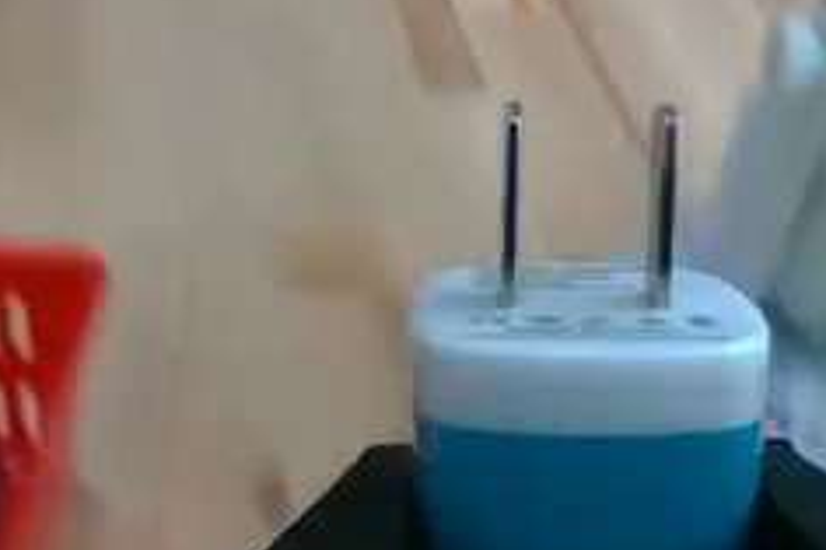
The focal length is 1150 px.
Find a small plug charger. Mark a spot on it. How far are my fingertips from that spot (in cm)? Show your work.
Where the fingertips would meet: pixel (602, 506), depth ~ 10.9 cm
Small plug charger: pixel (582, 516), depth ~ 9.0 cm
Ahead = object depth - fingertip depth = 9.0 - 10.9 = -1.9 cm
Right of the fingertips ~ -0.3 cm
Down from the fingertips ~ -0.2 cm
Distance = sqrt(ahead**2 + right**2 + down**2) = sqrt((-1.9)**2 + (-0.3)**2 + (-0.2)**2) = 1.9 cm
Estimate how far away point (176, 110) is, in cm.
37.8
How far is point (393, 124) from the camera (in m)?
0.388
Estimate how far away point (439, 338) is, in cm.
9.1
